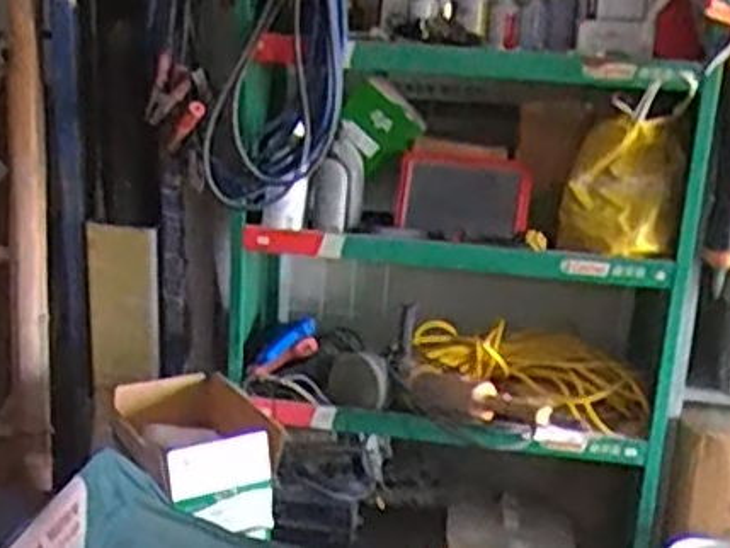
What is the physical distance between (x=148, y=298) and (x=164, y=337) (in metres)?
0.095

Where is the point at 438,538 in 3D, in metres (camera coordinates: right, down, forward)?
(0.163, 0.591, 2.184)

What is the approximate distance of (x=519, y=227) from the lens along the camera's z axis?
1.893 meters

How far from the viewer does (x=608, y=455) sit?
192.0 cm

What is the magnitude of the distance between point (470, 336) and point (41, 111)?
3.450 feet

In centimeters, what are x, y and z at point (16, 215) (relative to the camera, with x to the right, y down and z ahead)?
(-73.5, -12.4, 204.3)

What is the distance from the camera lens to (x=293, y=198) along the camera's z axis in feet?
6.159

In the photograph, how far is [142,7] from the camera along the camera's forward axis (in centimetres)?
184.5

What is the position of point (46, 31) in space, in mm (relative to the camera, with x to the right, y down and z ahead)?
(-635, -484, 1939)

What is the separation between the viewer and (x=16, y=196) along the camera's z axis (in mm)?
2018

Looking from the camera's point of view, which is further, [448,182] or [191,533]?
[448,182]

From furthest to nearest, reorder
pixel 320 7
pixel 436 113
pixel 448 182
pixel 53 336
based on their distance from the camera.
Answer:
pixel 436 113
pixel 53 336
pixel 448 182
pixel 320 7

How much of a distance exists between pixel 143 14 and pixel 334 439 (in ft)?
3.072

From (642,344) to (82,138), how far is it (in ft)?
4.505

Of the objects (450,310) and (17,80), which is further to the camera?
(450,310)

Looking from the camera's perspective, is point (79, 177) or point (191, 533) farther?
point (79, 177)

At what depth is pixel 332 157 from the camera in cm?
182.4

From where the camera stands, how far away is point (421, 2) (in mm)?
1926

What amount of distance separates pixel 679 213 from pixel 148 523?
3.552 ft

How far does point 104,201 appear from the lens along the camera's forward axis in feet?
6.593

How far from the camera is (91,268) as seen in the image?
206.6cm

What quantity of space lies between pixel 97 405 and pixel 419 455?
73.3cm

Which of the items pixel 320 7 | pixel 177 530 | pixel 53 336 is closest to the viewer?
pixel 177 530
